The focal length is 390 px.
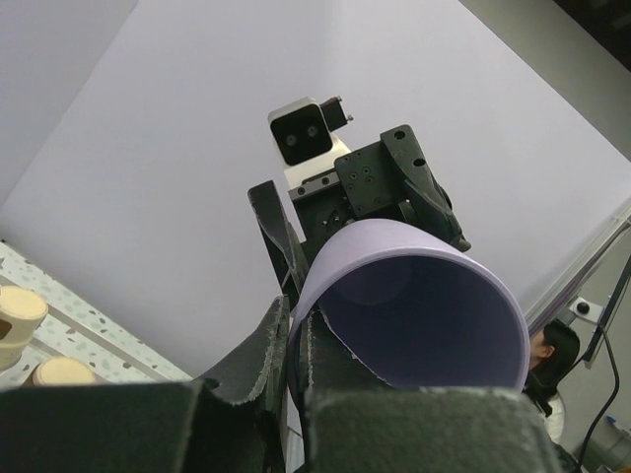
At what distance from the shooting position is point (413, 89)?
753 millimetres

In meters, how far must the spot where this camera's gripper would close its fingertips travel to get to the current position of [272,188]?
0.14

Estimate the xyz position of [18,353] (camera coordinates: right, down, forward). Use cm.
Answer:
(-39.1, 14.6, 48.9)

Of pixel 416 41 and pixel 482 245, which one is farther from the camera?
pixel 482 245

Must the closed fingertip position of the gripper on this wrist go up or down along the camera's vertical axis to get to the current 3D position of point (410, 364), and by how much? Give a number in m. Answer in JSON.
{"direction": "down", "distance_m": 0.031}

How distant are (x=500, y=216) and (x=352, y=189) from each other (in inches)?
24.50

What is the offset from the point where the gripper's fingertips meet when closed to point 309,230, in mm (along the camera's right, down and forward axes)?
(-1, -32, 143)

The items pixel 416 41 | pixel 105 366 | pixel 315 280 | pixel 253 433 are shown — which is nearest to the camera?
pixel 253 433

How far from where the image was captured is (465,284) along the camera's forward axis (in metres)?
0.15

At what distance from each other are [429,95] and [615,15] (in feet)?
10.38

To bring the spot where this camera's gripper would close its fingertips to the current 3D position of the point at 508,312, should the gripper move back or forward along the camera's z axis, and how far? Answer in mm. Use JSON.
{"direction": "back", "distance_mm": 21}

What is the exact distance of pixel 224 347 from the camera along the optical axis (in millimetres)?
850

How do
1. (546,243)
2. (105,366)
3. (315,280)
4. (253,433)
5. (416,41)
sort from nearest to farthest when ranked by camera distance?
(253,433)
(315,280)
(105,366)
(416,41)
(546,243)

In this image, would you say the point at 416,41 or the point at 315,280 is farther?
the point at 416,41

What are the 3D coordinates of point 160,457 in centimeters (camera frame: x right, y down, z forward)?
(-1.3, 1.7, 3.0)

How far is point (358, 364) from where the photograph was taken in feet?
0.28

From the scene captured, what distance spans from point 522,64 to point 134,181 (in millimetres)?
814

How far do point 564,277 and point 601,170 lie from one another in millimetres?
230

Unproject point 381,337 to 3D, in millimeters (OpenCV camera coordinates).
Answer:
(30, 50, 194)

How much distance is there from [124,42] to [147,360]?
62.9cm

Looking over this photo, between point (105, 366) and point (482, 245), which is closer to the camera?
point (105, 366)

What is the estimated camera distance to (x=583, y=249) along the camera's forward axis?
0.81 metres

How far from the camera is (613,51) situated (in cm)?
287.0

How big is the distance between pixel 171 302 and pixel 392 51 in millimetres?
691

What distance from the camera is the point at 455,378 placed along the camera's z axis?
0.15 m

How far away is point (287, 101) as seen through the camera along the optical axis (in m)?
0.76

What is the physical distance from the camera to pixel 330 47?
0.74 metres
